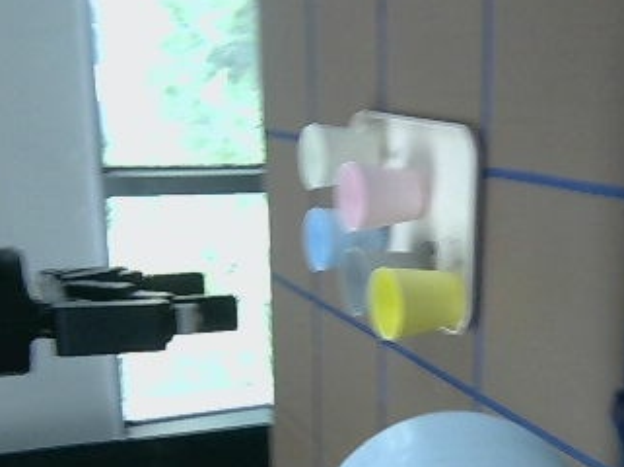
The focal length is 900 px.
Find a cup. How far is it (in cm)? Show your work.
Location: (325, 144)
Edges: (298, 157), (381, 157)
Apparent span = 381 - 298 = 83 px
True span ≈ 10.3 cm
Distance = focal length × true span / apparent span = 900 × 10.3 / 83 = 111.7 cm
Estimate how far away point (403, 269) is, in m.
1.01
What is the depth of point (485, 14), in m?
0.87
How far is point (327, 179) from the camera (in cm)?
105.8
